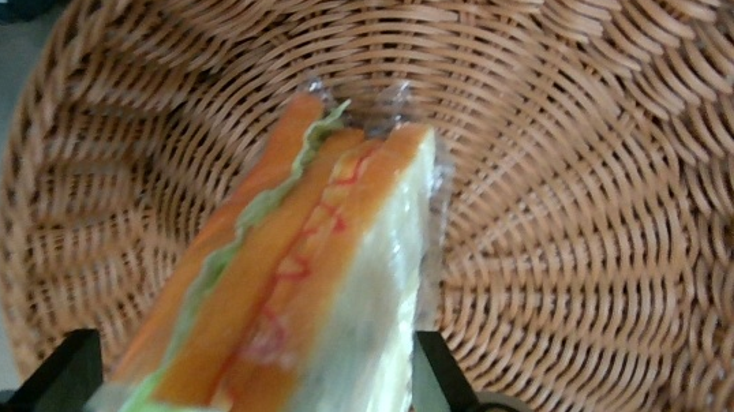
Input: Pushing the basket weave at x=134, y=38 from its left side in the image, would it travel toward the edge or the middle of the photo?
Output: The middle
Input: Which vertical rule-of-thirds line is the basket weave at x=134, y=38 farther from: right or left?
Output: Right
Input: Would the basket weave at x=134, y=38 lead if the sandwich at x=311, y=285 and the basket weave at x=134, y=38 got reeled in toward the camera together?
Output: No
